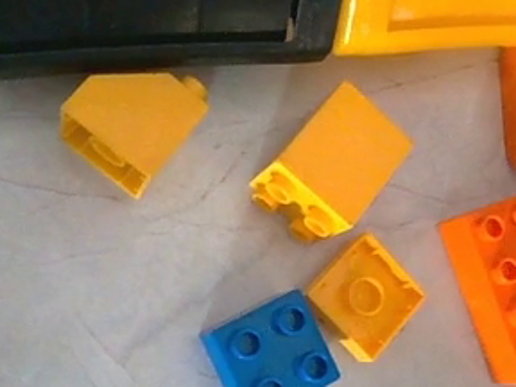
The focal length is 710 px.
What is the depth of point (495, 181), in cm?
27.9
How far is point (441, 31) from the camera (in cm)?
23.8
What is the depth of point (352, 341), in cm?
23.1
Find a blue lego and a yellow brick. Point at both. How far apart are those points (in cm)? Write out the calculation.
Blue lego: at (271, 359), depth: about 21.4 cm
Yellow brick: at (124, 120), depth: about 19.9 cm
Difference across the image: about 8.1 cm
Depth difference = 21.4 - 19.9 = 1.5 cm
Straight-line distance = sqrt(difference across the image^2 + depth difference^2) = sqrt(8.1^2 + 1.5^2) = 8.2 cm
